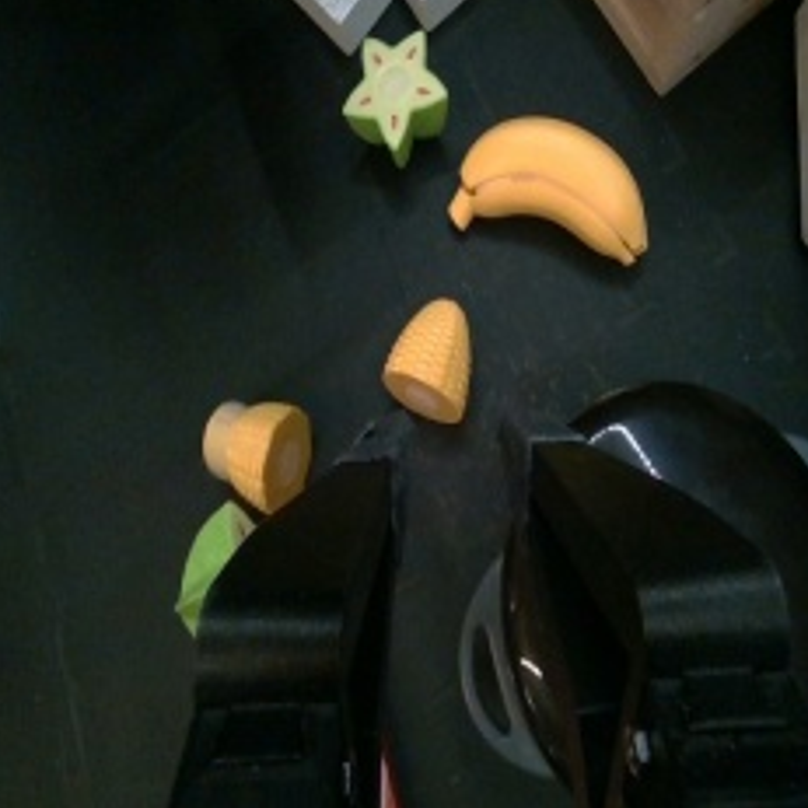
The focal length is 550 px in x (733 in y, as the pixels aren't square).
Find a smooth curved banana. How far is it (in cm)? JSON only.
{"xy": [540, 166], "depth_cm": 25.2}
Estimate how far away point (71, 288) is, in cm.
31.5
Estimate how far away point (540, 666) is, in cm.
18.3
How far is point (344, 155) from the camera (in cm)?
30.0
